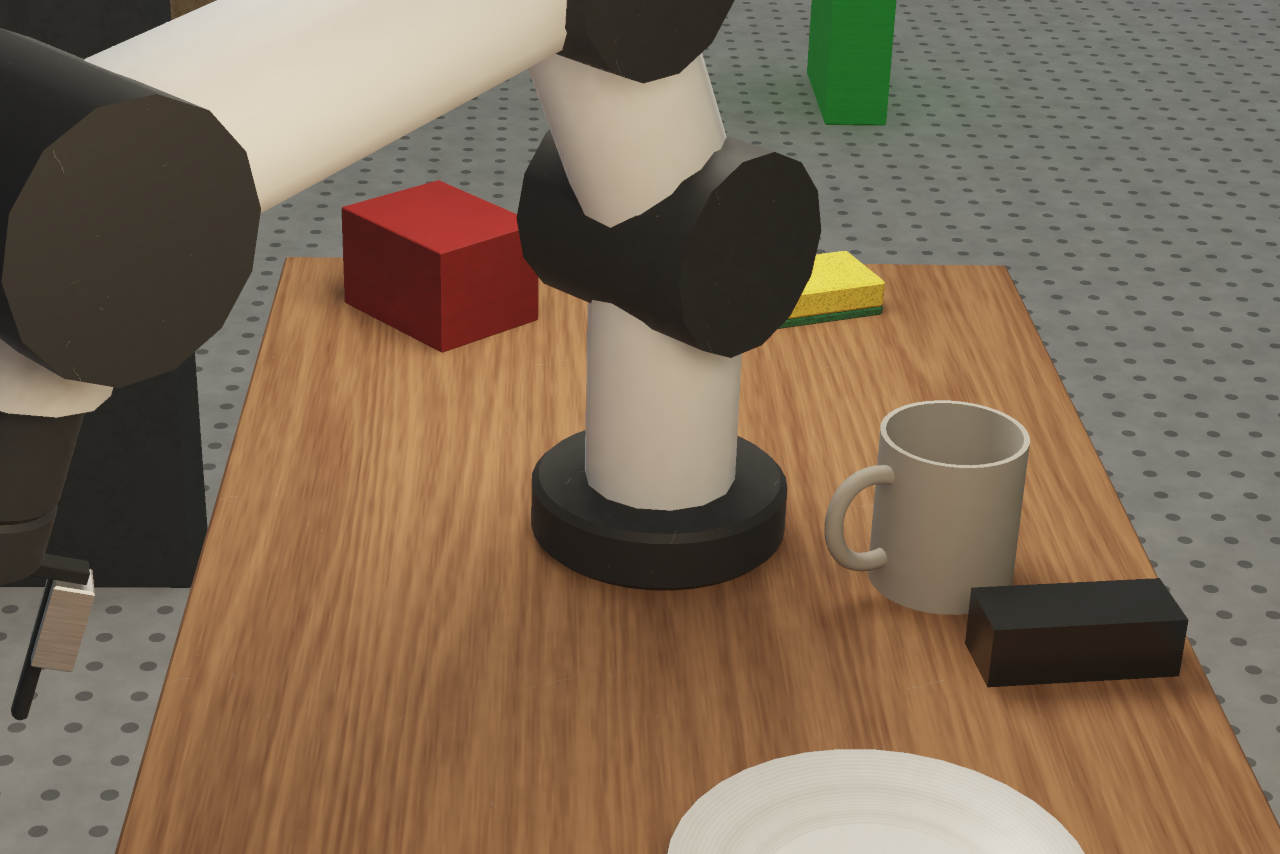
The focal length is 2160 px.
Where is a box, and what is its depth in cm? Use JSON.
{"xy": [430, 282], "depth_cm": 140.7}
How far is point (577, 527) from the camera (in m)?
1.156
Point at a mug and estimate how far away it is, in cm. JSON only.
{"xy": [938, 505], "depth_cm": 111.8}
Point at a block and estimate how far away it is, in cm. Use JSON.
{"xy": [1075, 632], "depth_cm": 107.7}
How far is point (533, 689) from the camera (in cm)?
107.2
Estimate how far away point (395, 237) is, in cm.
142.1
